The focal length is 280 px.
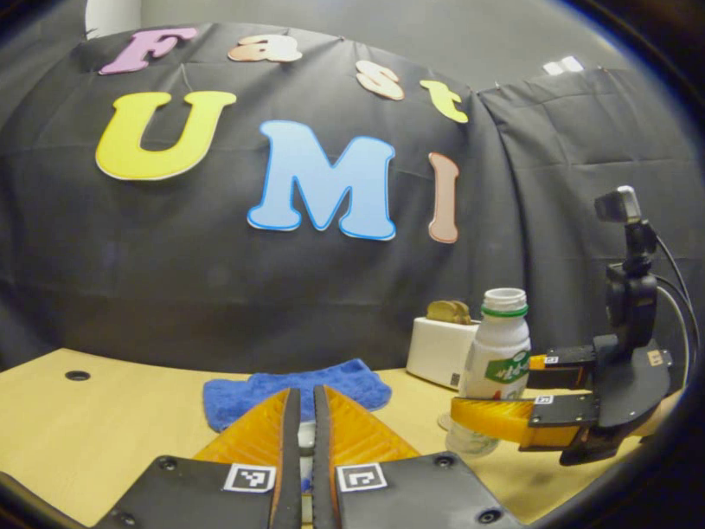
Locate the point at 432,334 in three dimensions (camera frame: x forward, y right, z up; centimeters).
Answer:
(64.1, 20.3, -19.4)

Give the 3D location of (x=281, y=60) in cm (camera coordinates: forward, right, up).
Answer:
(65.8, -19.3, 79.4)

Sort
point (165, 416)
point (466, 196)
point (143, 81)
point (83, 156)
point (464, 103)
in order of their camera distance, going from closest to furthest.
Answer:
point (165, 416)
point (83, 156)
point (143, 81)
point (466, 196)
point (464, 103)

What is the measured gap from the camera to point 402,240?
0.744 m

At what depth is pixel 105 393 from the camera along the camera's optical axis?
0.300m

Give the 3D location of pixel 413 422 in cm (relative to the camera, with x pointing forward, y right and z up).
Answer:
(41.3, 12.7, -31.9)

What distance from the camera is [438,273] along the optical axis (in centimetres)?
79.6

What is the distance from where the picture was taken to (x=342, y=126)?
0.703 meters

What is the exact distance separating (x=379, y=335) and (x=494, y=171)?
84.0 centimetres

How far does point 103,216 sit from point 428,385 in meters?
0.909

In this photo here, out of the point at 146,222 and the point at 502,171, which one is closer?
the point at 146,222

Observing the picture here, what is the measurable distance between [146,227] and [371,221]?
0.552m

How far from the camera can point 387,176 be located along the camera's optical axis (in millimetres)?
743

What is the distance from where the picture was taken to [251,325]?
1.892 feet

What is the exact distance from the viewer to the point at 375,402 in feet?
1.551

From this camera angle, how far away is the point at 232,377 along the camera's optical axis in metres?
0.540

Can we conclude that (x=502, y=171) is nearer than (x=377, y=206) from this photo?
No

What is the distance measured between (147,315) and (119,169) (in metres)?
0.413

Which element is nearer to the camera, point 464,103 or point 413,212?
point 413,212

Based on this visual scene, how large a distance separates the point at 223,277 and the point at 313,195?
308 mm

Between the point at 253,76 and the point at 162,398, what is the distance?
3.258ft

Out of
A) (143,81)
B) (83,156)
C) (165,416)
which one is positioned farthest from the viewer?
(143,81)

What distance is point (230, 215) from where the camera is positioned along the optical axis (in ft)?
1.841
